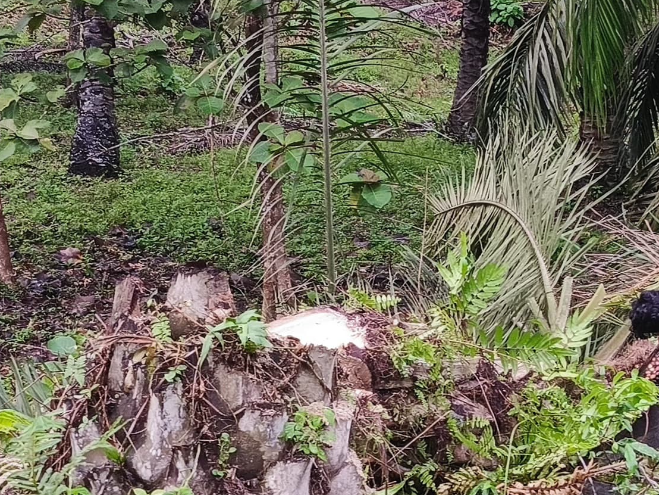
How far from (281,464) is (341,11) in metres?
3.11

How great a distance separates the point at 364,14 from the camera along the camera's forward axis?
599 centimetres

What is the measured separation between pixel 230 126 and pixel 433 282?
1.45m

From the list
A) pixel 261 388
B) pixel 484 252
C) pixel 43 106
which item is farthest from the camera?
pixel 43 106

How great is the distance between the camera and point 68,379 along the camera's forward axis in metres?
3.93

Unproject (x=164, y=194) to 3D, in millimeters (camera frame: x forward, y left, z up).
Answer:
(10659, 1365, 441)

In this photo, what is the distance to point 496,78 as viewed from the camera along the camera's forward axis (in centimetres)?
749

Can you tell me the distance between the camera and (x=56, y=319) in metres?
8.15

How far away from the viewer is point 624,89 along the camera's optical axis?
7087 mm

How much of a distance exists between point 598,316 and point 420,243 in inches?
81.2

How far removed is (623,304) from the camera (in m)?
5.43

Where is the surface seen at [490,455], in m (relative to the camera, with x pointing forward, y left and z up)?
(4.13, -0.55, -0.70)

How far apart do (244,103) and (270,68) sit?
437 mm

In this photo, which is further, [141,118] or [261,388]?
[141,118]

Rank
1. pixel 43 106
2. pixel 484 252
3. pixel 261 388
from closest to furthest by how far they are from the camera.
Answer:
1. pixel 261 388
2. pixel 484 252
3. pixel 43 106

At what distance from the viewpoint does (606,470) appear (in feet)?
13.5

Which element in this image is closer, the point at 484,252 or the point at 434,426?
the point at 434,426

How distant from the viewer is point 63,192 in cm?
1078

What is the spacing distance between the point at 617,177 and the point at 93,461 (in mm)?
4522

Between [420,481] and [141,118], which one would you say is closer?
[420,481]

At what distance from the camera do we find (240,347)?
11.8ft

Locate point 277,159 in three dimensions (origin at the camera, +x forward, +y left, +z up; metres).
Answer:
(6.08, 0.24, 0.42)

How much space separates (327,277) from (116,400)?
8.41ft
